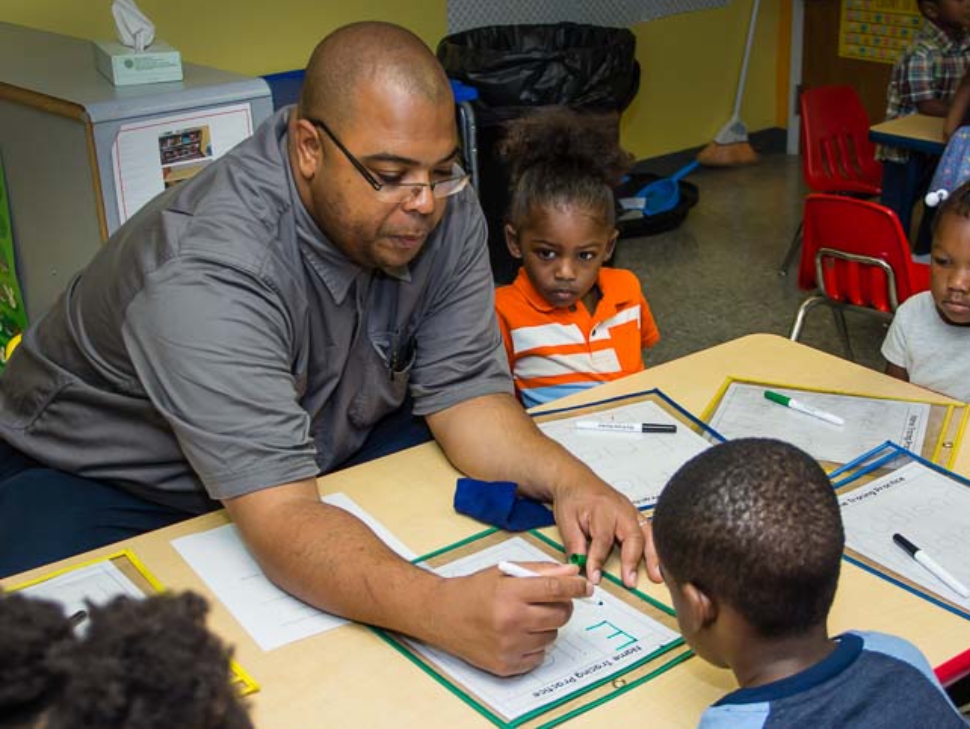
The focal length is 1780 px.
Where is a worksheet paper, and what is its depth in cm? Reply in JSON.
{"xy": [570, 652], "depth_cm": 179.7}
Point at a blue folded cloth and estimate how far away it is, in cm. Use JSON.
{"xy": [499, 505], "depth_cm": 199.5}
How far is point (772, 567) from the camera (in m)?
1.642
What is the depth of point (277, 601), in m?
1.868
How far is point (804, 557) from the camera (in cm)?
164.5
